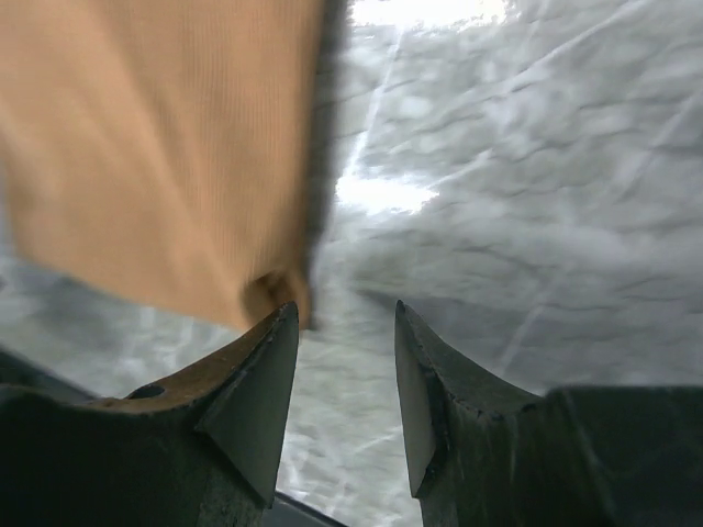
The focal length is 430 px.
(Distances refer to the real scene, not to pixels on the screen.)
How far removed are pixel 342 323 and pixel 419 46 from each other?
0.103 meters

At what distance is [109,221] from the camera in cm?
18.8

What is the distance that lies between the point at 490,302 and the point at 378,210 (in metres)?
0.048

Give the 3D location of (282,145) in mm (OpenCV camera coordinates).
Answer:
(-25, -37, 137)

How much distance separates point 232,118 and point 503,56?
0.271 ft

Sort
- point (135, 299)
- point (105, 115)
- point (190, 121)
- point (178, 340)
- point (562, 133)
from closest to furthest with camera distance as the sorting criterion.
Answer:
point (562, 133), point (190, 121), point (105, 115), point (135, 299), point (178, 340)

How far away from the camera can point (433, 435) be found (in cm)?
7.0

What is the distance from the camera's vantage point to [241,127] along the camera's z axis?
138mm

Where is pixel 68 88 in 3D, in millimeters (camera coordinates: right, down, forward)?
(-115, -68, 169)

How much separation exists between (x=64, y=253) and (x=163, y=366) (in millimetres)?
83

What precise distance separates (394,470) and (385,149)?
0.139 meters

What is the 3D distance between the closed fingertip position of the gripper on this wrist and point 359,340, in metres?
0.028

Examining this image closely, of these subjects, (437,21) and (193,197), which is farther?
(193,197)

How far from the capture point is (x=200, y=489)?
65mm

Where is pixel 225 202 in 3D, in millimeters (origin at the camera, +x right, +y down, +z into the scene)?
(-45, -20, 144)

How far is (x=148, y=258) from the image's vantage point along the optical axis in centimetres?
18.5

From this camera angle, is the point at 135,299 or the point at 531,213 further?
the point at 135,299

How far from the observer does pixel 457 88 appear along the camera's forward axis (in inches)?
4.83

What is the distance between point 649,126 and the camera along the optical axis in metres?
0.105

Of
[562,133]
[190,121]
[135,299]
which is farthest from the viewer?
[135,299]

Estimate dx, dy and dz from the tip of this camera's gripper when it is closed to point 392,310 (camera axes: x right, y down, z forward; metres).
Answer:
(0.017, 0.000, 0.011)

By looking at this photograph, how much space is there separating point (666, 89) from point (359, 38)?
83 millimetres

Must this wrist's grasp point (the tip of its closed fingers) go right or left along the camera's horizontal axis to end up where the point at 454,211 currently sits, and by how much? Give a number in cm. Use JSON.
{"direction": "right", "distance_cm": 3.5}

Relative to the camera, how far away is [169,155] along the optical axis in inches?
5.71

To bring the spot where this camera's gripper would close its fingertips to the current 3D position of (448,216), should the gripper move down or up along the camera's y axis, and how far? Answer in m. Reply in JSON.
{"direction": "up", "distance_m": 0.033}

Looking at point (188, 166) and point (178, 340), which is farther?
point (178, 340)

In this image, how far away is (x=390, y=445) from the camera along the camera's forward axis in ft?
0.610
